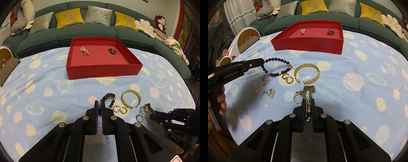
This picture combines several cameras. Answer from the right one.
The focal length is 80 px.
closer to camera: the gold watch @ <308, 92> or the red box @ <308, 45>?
The closer one is the gold watch.
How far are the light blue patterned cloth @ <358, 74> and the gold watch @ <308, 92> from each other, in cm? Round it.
Roughly 12 centimeters.
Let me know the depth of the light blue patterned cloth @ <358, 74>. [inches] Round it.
Close to 6 inches.
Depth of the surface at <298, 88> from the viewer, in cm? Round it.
16 centimeters from the camera.
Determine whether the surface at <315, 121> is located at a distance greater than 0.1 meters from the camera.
No
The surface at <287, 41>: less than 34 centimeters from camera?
Yes
